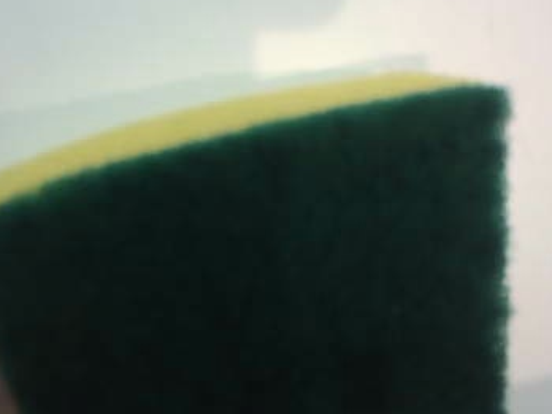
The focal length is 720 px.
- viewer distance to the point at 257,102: 4.4 inches
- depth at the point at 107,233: 3.2 inches
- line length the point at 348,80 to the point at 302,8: 0.5 inches
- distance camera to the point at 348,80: 4.6 inches
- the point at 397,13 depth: 4.7 inches
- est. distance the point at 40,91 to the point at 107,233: 1.2 inches
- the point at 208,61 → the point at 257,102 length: 0.4 inches
